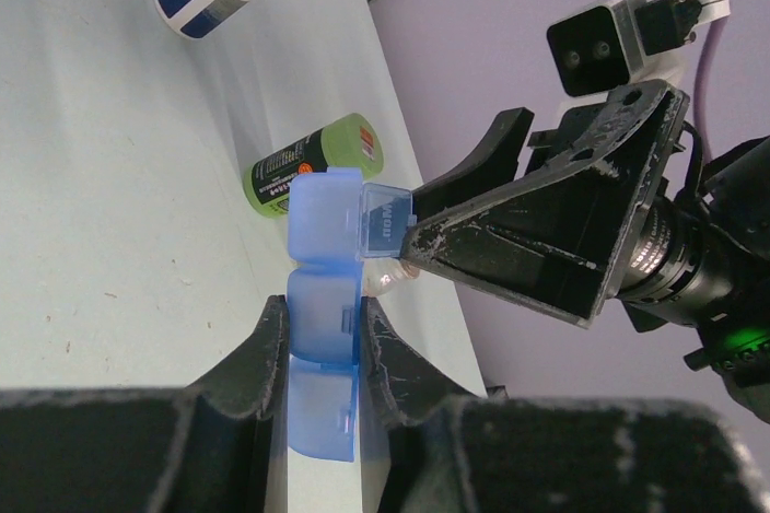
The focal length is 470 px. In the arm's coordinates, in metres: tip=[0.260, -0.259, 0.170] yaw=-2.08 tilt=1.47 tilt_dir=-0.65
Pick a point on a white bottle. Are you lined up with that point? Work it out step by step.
White bottle: pixel (193, 9)
Where the gripper would land if it went straight down: (70, 389)
Gap right in the picture ≈ -0.005 m (measured in the arm's xy plane; from this camera angle, the point appears right of the landing spot)
Gap up in the picture ≈ 0.277 m
Picture right, in the arm's axes = (cos(yaw), sin(yaw)) = (cos(-2.08), sin(-2.08)) = (-0.487, -0.873)
Picture up, in the arm's axes = (-sin(yaw), cos(yaw)) = (0.873, -0.487)
Move = gap right · picture right + gap up · picture up = -0.005 · (-0.487, -0.873) + 0.277 · (0.873, -0.487) = (0.244, -0.131) m
Goal = tip + move = (0.260, -0.259) + (0.244, -0.131) = (0.504, -0.390) m
Distance to move = √(0.244² + (-0.131)²) = 0.277 m
Lined up (within 0.02 m)? 0.277 ≥ 0.02, so no
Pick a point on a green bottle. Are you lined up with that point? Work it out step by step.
Green bottle: pixel (345, 146)
Where the gripper would land if it went straight down: (70, 389)
Gap right in the picture ≈ 0.095 m
Gap up in the picture ≈ 0.176 m
Picture right, in the arm's axes = (cos(yaw), sin(yaw)) = (cos(-2.08), sin(-2.08)) = (-0.487, -0.873)
Picture up, in the arm's axes = (-sin(yaw), cos(yaw)) = (0.873, -0.487)
Move = gap right · picture right + gap up · picture up = 0.095 · (-0.487, -0.873) + 0.176 · (0.873, -0.487) = (0.107, -0.169) m
Goal = tip + move = (0.260, -0.259) + (0.107, -0.169) = (0.367, -0.428) m
Distance to move = √(0.107² + (-0.169)²) = 0.200 m
Lined up (within 0.02 m)? 0.200 ≥ 0.02, so no
